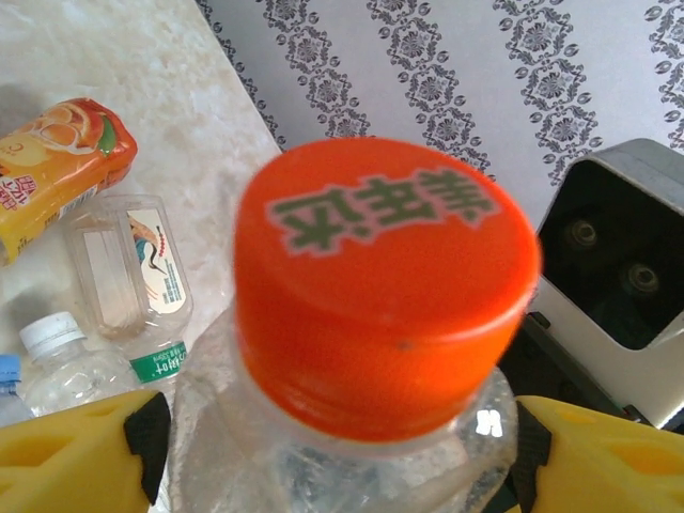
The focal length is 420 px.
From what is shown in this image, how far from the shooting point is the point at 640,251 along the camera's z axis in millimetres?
106

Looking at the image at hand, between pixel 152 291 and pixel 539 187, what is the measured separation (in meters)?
0.517

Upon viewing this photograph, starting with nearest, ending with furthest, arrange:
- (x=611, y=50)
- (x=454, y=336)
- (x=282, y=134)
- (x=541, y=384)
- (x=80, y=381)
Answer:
(x=454, y=336) → (x=541, y=384) → (x=80, y=381) → (x=611, y=50) → (x=282, y=134)

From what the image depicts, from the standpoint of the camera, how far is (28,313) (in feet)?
0.903

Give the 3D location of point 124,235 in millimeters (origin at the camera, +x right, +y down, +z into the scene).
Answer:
(-147, -17, 292)

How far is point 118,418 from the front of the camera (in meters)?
0.076

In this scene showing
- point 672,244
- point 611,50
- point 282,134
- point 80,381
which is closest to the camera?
point 672,244

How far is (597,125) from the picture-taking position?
0.518 meters

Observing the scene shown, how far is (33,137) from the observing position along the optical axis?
25.6 centimetres

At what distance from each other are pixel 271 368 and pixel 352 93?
58.7cm

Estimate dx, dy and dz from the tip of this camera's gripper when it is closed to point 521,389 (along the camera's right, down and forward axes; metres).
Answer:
(0.062, 0.009, 0.047)

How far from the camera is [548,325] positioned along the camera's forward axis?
0.143m

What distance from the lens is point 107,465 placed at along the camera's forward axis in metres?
0.070

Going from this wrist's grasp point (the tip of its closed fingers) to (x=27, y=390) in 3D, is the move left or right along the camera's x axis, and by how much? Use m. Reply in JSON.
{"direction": "left", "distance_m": 0.196}

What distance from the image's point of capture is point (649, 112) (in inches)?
19.46

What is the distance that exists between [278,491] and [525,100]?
0.578 m

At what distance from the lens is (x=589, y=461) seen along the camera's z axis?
0.064 metres

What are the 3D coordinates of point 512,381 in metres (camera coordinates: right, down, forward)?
(0.061, 0.042, 0.144)

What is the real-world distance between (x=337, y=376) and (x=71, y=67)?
40.9cm

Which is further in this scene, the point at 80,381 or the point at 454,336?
the point at 80,381

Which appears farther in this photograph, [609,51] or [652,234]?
[609,51]

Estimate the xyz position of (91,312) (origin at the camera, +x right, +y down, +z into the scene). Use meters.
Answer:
(-0.181, 0.039, 0.310)

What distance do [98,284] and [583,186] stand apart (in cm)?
32.6

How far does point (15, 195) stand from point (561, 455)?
28.0cm

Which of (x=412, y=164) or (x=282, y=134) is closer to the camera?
(x=412, y=164)

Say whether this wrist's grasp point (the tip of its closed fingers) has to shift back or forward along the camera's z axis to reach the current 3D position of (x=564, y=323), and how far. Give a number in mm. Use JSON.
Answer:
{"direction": "forward", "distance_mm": 43}

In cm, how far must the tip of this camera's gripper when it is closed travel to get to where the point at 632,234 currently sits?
8.7
